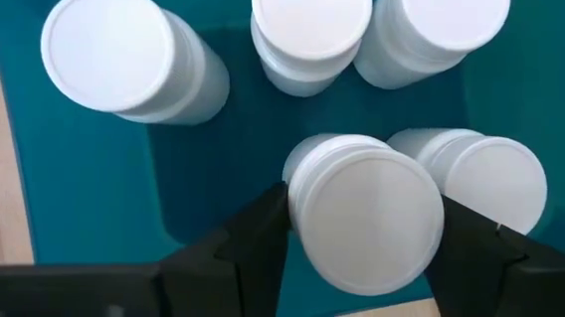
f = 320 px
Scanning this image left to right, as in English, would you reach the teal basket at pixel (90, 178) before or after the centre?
before
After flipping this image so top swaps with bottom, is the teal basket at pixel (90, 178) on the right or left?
left
